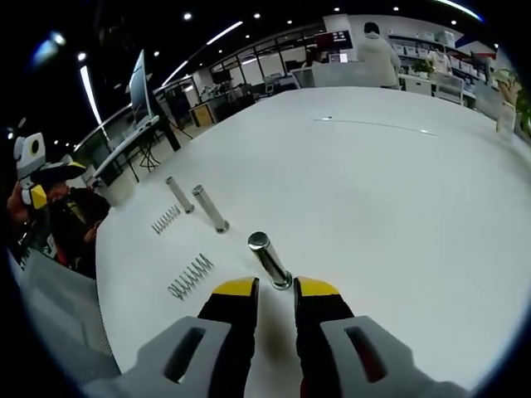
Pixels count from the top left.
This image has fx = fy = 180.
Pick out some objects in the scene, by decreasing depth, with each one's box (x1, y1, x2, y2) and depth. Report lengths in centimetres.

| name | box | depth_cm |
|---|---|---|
| computer monitor | [285, 61, 304, 72] | 399.7 |
| computer monitor | [212, 70, 231, 84] | 390.1 |
| gray mesh chair | [290, 67, 315, 89] | 171.6 |
| metal spring | [151, 205, 181, 235] | 24.4 |
| metal pin | [166, 177, 194, 214] | 22.4 |
| metal pin | [192, 185, 230, 234] | 18.2 |
| metal spring | [168, 254, 214, 300] | 15.4 |
| metal pin | [248, 231, 293, 290] | 9.3 |

